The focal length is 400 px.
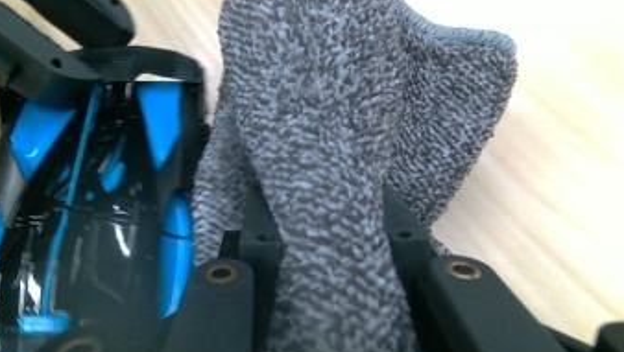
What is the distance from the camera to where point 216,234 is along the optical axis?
9.3 centimetres

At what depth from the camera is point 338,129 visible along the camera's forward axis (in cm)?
8.0

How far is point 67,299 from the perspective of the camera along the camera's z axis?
0.320ft

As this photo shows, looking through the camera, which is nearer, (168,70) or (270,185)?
(270,185)

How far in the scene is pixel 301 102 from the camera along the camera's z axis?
3.19 inches

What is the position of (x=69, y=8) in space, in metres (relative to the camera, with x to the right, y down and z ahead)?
(-0.084, -0.058, 0.133)

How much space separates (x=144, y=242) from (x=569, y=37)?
0.202 meters

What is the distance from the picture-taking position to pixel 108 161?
0.116 meters

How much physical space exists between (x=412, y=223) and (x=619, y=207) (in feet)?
0.386

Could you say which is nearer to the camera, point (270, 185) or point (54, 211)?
point (270, 185)

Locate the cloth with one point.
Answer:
(344, 150)

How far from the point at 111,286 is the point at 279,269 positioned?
0.053 metres

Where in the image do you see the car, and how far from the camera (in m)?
[89, 214], 0.108 m

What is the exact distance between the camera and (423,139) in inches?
4.00

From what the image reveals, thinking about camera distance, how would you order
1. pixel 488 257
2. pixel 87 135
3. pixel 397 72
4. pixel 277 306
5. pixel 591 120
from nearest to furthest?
pixel 277 306 → pixel 397 72 → pixel 87 135 → pixel 488 257 → pixel 591 120

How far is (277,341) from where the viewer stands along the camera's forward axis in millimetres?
63

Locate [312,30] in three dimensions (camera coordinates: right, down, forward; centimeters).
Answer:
(0.0, -3.0, 8.4)

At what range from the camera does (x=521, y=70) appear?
0.598 ft

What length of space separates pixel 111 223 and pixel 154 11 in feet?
0.401
